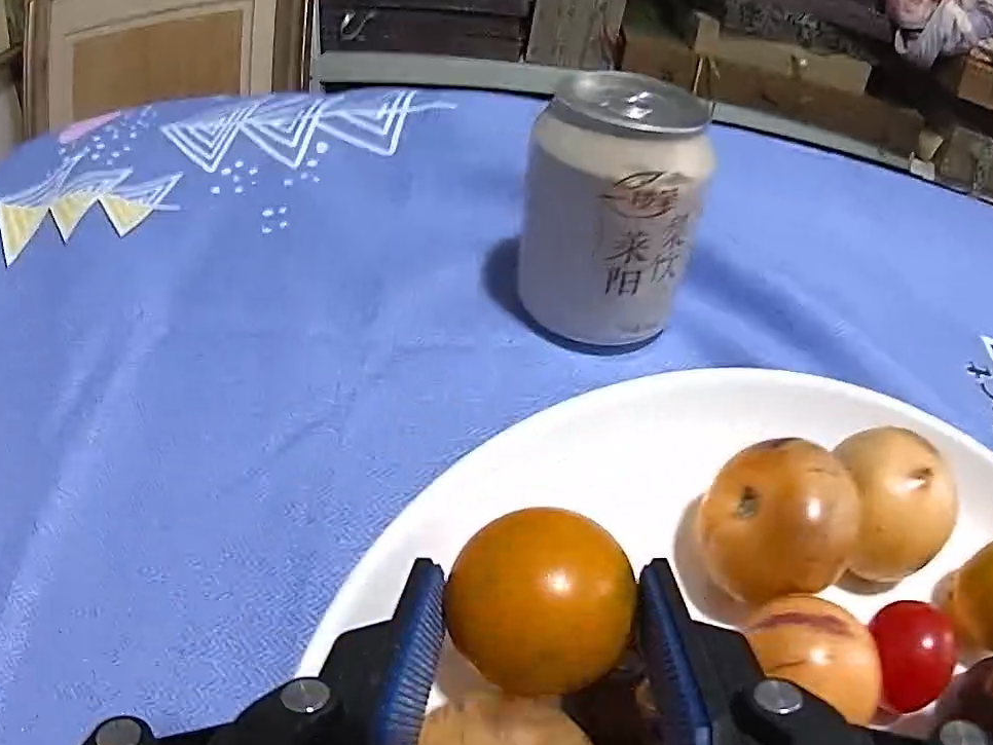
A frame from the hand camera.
Let's figure out how wide the silver drink can is. Measure in cm. Return JSON.

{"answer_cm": 6.1}

How broad is the orange tomato? Measure in cm. Return JSON.

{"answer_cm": 3.7}

Check which of the orange tomato and the white plate is farther from the camera. Return JSON.

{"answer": "white plate"}

The silver drink can — depth? Measure in cm. Return JSON.

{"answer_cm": 19.5}

Estimate the camera's range to the blue tablecloth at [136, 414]. Measure in cm. Return JSON.

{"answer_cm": 19.1}

